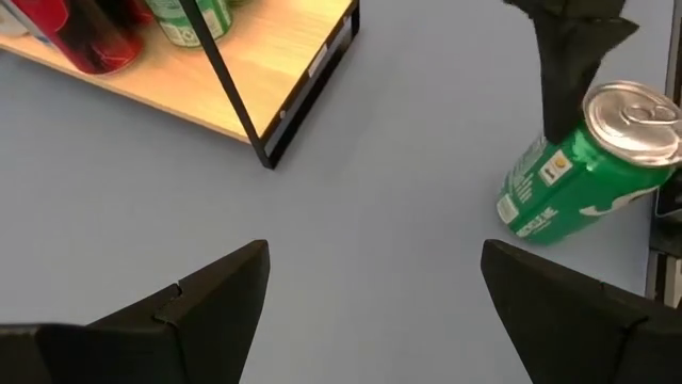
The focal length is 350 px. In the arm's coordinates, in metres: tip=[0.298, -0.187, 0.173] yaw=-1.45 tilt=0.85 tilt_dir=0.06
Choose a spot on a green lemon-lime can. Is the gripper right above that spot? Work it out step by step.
Green lemon-lime can: at (581, 171)
Going straight down, the gripper lands at: (344, 328)
Offset right in the image ≈ 0.123 m
Offset up in the image ≈ 0.065 m
Image right, in the arm's axes = (cos(yaw), sin(yaw)) = (cos(-1.45), sin(-1.45)) = (0.121, -0.993)
Image up, in the arm's axes = (-sin(yaw), cos(yaw)) = (0.993, 0.121)
Move = offset right × image right + offset up × image up = 0.123 × (0.121, -0.993) + 0.065 × (0.993, 0.121) = (0.079, -0.114) m
Target = tip + move = (0.298, -0.187) + (0.079, -0.114) = (0.377, -0.301) m
Distance to move = √(0.079² + (-0.114)²) = 0.139 m
Lined up (within 0.02 m)? 0.139 ≥ 0.02, so no
